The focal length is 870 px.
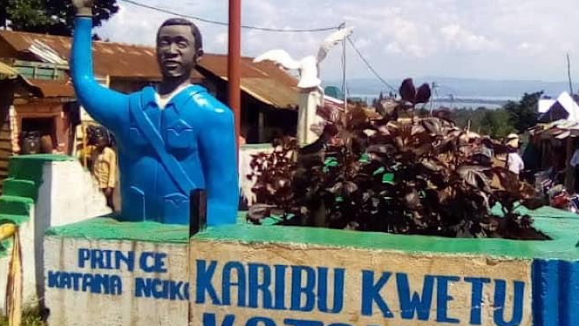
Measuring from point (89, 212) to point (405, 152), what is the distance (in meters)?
4.59

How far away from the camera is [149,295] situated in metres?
5.05

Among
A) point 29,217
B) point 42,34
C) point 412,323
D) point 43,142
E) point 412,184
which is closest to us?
point 412,323

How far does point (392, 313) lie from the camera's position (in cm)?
289

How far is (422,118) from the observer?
3.65m

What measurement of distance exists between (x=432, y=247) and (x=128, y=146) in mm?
2975

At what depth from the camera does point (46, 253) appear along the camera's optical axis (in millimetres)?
5196

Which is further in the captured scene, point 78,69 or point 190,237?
point 78,69

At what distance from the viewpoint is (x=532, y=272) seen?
277 cm

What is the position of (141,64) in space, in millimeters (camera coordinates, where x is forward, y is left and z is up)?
(22348, 3694, 2493)

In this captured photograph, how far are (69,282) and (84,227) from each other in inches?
12.8

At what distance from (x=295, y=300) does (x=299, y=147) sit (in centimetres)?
107

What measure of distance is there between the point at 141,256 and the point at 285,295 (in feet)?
7.20

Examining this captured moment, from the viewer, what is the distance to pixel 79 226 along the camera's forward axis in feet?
17.2

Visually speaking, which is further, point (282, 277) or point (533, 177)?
point (533, 177)

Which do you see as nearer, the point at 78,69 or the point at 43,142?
the point at 78,69

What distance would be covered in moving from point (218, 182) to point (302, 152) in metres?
1.67

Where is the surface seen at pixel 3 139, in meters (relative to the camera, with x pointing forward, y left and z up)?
(16.75, 5.29, 0.43)

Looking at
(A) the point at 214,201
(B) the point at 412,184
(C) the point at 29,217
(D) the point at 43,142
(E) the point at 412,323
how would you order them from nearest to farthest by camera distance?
1. (E) the point at 412,323
2. (B) the point at 412,184
3. (A) the point at 214,201
4. (C) the point at 29,217
5. (D) the point at 43,142

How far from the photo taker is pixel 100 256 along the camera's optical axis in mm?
5102

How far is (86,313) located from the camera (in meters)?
5.19

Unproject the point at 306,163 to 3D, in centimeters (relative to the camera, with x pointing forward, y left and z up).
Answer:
(365, -7, 0)

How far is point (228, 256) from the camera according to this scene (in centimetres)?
303
